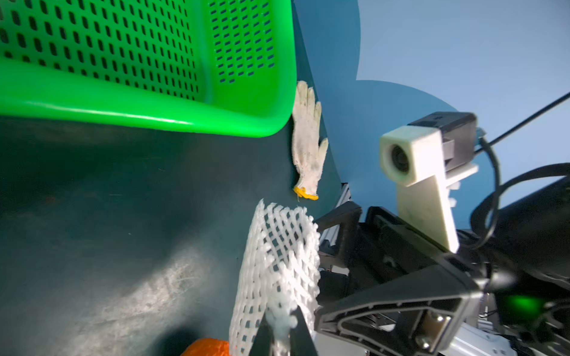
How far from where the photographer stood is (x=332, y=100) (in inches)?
19.56

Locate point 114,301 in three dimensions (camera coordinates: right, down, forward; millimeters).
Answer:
(-132, 89, 149)

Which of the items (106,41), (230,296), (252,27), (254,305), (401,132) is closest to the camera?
(254,305)

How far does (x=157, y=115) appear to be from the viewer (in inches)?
3.85

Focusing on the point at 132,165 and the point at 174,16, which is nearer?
the point at 132,165

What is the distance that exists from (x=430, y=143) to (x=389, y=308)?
9.3cm

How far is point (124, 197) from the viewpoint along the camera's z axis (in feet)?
0.526

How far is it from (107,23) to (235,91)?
0.102 m

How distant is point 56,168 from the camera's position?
5.20 inches

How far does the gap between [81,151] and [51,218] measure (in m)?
0.045

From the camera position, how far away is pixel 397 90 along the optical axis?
0.437 m

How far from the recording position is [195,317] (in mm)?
200

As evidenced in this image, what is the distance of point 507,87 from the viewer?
14.30 inches

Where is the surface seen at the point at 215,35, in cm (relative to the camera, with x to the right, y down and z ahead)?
(-7.3, -13.8, 21.8)

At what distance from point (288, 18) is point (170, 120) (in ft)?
0.506

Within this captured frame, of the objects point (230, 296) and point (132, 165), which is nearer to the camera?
point (132, 165)

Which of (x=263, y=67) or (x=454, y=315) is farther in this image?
(x=263, y=67)

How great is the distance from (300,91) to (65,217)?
35.4 centimetres

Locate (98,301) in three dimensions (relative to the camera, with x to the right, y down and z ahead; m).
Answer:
(-0.137, 0.084, 0.142)

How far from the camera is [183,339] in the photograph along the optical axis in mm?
188

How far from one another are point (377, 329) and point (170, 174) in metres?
0.205

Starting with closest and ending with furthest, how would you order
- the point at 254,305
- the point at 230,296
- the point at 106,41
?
1. the point at 254,305
2. the point at 106,41
3. the point at 230,296

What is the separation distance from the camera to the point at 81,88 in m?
0.075
